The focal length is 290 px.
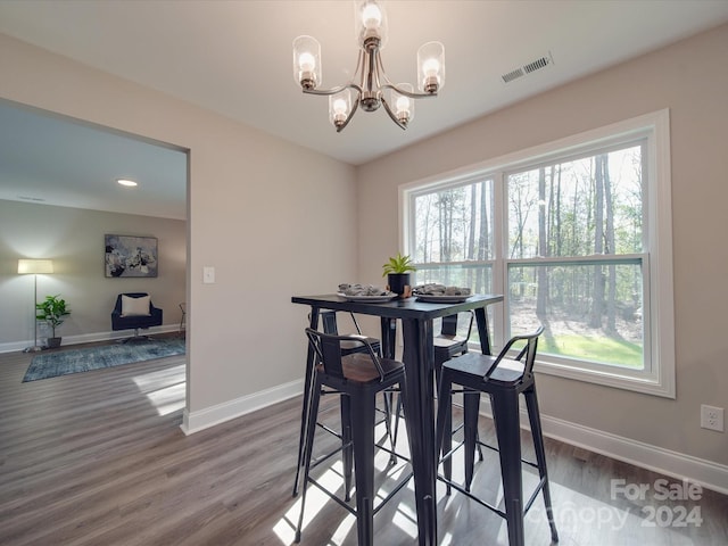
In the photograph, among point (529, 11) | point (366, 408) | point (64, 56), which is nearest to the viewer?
point (366, 408)

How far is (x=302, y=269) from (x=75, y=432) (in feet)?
7.27

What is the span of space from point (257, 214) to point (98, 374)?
10.3 ft

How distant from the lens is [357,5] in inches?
44.6

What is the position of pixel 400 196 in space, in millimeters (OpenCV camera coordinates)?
(405, -840, 3172)

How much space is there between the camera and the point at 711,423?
163 cm

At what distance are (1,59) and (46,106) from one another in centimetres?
25

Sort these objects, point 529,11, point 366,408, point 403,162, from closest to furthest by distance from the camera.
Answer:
point 366,408, point 529,11, point 403,162

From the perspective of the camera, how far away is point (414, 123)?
8.55 ft

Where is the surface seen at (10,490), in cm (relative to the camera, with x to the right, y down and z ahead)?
(-201, 124, 165)

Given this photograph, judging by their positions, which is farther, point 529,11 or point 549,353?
point 549,353

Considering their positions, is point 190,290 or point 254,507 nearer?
point 254,507

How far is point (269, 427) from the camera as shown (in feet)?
7.70

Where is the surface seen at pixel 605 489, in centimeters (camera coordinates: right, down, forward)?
(136, 122, 163)

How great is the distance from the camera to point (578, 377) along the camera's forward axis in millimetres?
2059

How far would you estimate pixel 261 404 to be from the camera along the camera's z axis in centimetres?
270

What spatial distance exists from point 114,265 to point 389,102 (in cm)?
644

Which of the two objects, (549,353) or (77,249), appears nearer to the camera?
(549,353)

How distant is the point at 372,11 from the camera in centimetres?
109

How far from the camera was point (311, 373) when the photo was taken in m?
1.61

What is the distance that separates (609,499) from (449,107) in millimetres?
2766

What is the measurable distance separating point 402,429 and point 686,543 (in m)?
1.53

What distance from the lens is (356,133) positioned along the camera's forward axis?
110 inches
